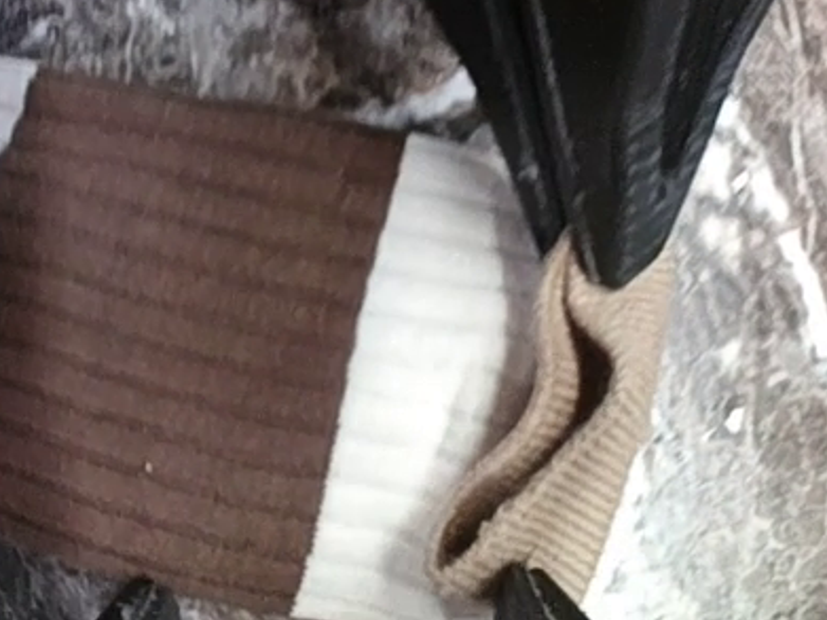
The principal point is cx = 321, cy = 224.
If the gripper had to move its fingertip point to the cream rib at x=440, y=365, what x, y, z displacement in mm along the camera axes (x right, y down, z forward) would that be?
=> (15, -34, 11)
